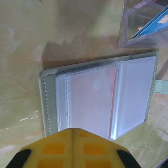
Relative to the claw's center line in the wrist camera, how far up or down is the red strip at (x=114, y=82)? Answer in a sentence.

To bring the jaws onto the red strip at (x=114, y=82) vertically in the wrist view, the gripper should travel 8 mm up.

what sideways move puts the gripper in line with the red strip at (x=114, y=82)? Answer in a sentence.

With respect to the gripper tips, the lateral displacement of the red strip at (x=114, y=82) is 39 mm right.

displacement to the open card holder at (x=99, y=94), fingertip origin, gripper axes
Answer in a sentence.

To bring the fingertips to the open card holder at (x=99, y=94), the gripper must move 24 mm right, 1 mm up and 38 mm forward.

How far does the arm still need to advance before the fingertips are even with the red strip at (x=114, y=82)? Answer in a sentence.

For the fingertips to be even with the red strip at (x=114, y=82), the arm must advance 50 mm.

